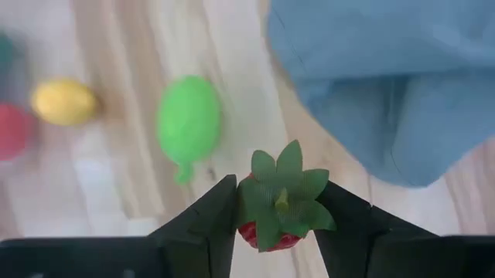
How many centimetres is the green leaf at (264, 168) from the camera along each axis? The axes are x right, y up, z forward; give signed x, y, z.
0.6, -1.0, 9.2
